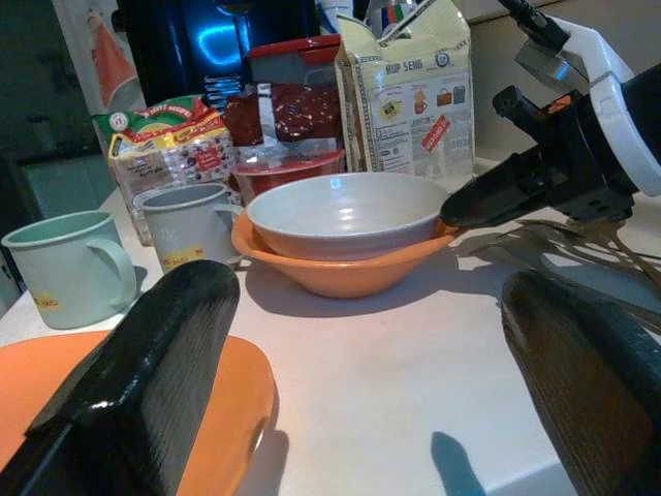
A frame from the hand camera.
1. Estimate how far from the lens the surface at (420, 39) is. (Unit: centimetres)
The depth is 49.0 cm.
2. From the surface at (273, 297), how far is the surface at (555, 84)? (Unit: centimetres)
Just about 24.6 cm.
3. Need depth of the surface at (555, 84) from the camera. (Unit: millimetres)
Its depth is about 229 mm.
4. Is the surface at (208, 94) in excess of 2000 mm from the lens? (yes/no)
no
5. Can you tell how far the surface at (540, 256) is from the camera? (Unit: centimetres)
Close to 33.9 cm.
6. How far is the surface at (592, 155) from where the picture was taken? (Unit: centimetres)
19.4 cm, roughly.
